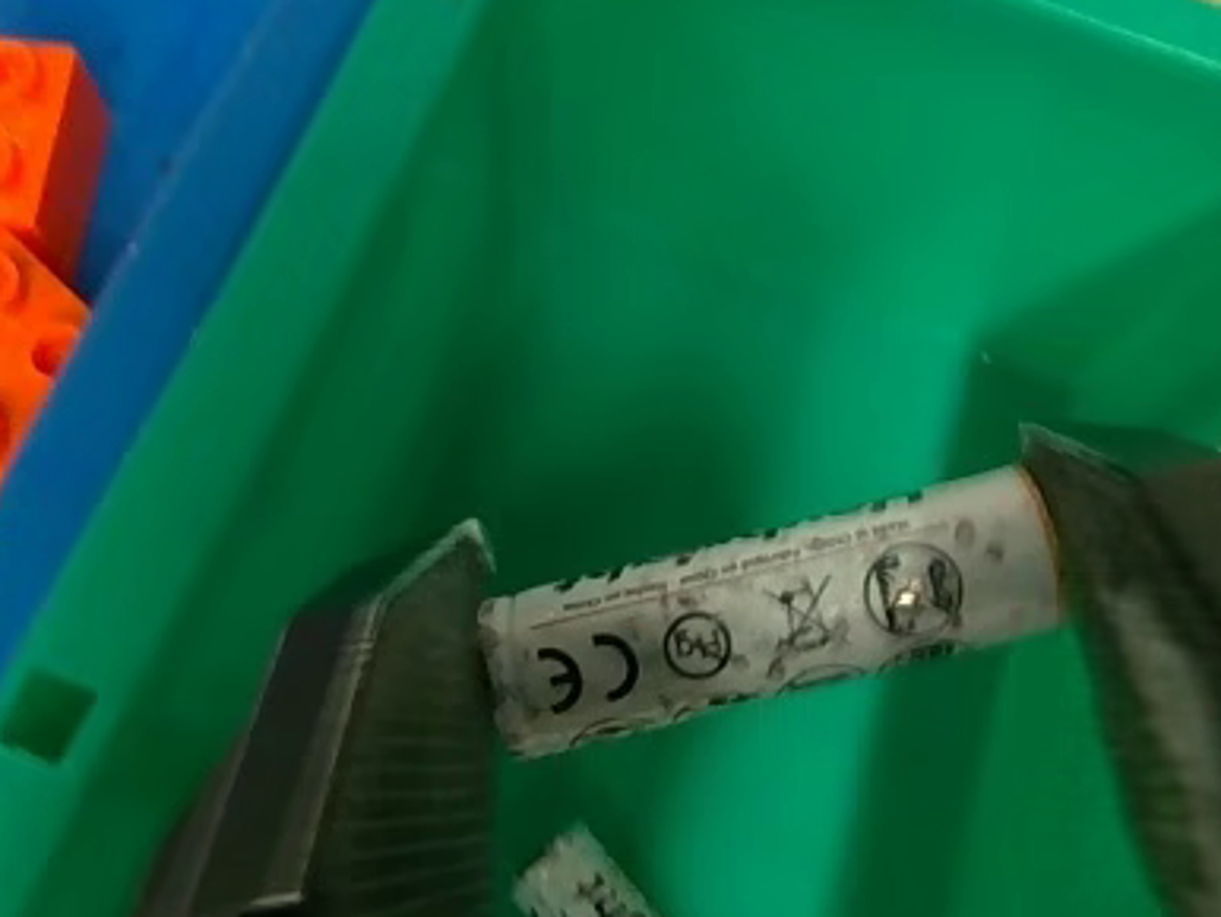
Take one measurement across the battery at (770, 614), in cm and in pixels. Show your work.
True size ≈ 1.2 cm
Opposite edges: (752, 540), (789, 687)
Apparent size = √((789 - 752)² + (687 - 540)²) = 152 px
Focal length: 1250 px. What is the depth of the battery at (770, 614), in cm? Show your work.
Depth = focal length × true size / apparent size = 1250 × 1.2 / 152 = 9.9 cm
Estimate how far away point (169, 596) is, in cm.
10.5
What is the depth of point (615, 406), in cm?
19.2
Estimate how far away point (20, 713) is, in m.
0.098
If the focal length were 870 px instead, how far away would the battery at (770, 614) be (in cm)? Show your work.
Depth = focal length × true size / apparent size = 870 × 1.2 / 152 = 6.9 cm
